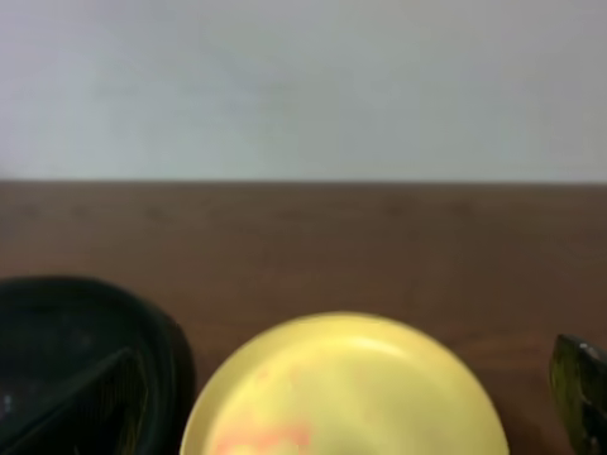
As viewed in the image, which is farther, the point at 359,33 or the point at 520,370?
the point at 359,33

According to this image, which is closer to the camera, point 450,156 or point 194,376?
point 194,376

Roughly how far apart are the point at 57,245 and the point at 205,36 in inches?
12.98

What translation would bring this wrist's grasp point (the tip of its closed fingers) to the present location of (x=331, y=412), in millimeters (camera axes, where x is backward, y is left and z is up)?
(-187, -13, -93)

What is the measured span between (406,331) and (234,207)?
0.349m

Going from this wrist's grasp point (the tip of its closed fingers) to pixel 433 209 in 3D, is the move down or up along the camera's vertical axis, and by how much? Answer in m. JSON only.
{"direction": "up", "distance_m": 0.059}

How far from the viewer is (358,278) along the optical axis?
422mm

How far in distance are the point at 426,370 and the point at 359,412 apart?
0.184 ft

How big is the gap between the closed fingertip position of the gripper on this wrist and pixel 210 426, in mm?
210

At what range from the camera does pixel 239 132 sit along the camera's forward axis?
0.617m

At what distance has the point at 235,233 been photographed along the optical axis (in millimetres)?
525

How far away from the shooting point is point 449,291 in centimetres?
39.2

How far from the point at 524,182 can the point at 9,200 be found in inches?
30.76

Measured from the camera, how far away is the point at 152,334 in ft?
1.167

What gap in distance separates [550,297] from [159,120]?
1.848 ft

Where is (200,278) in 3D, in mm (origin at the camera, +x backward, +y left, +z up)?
(-442, 107, -54)

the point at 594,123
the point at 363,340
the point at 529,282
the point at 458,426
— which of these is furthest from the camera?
the point at 594,123

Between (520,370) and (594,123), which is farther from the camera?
(594,123)

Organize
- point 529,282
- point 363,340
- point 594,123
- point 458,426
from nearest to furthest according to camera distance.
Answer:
point 458,426
point 363,340
point 529,282
point 594,123

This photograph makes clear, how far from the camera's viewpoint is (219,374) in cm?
28.5

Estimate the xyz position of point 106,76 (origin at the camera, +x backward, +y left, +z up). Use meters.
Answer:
(-0.608, 0.281, 0.217)

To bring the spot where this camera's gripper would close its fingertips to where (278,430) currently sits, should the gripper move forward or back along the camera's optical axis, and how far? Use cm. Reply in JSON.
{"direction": "forward", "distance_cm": 17.8}

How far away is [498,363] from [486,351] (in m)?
0.014

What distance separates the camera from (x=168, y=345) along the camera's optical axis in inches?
13.42

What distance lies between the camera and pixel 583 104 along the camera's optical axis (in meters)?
0.515

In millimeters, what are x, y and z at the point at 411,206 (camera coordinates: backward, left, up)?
(-556, -150, 29)

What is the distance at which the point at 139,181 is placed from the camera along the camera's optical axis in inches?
26.97
